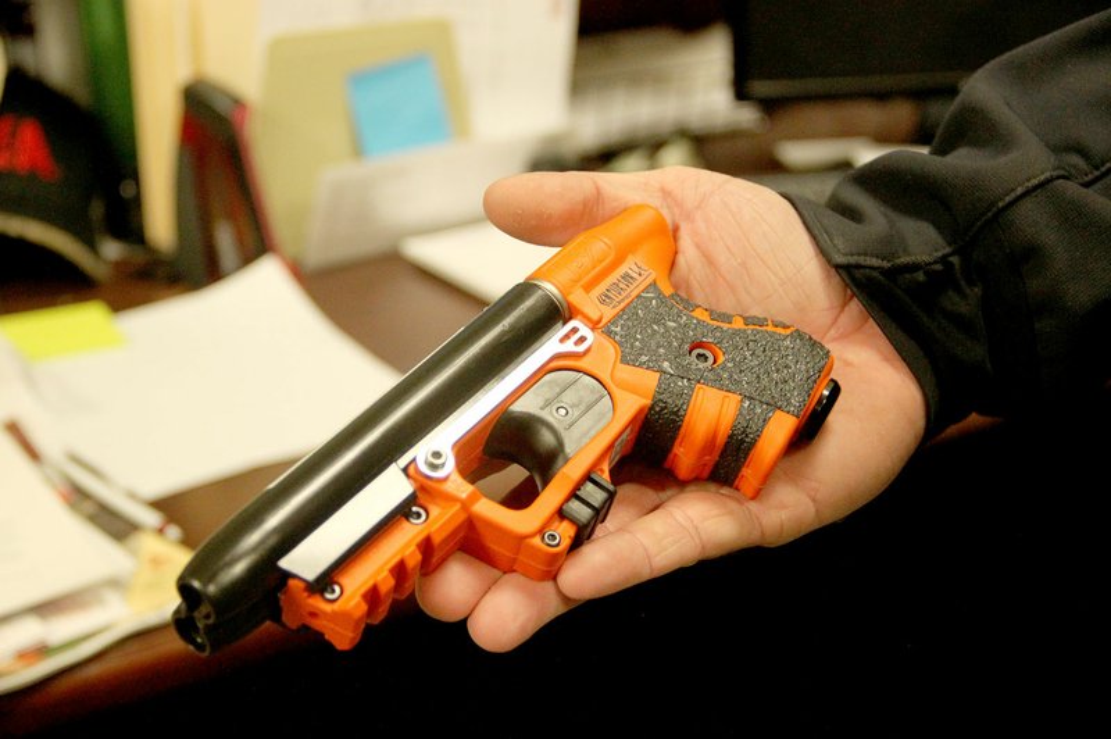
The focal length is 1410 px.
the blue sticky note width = 7 centimeters.
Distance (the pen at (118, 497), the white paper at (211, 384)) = 14 centimeters.
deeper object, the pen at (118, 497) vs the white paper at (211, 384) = The white paper.
